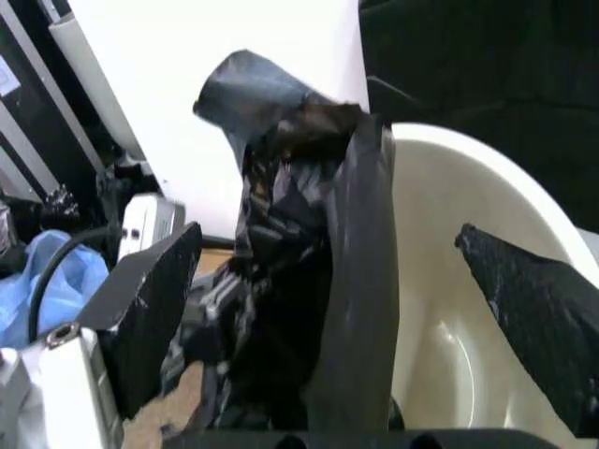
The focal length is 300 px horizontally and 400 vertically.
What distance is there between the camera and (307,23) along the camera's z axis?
48.5 cm

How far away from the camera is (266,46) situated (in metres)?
0.529

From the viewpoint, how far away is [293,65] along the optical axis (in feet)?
1.737

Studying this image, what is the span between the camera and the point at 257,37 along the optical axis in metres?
0.524
